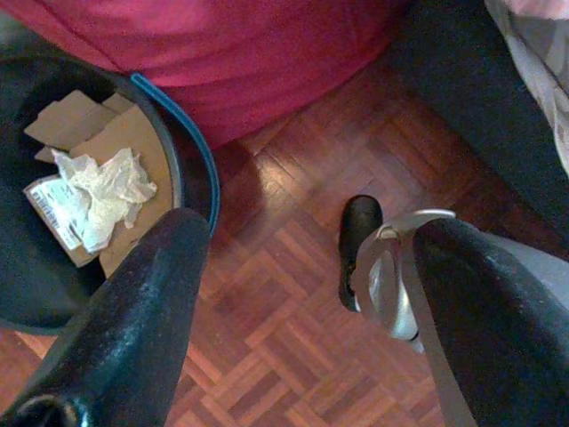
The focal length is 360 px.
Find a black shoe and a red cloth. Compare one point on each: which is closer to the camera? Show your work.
Black shoe: at (362, 217), depth ≈ 60.3 cm
Red cloth: at (240, 62), depth ≈ 38.4 cm
Comparison: 38.4 < 60.3
Closer: red cloth
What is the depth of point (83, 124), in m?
0.453
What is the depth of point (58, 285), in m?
0.471
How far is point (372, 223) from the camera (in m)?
0.601
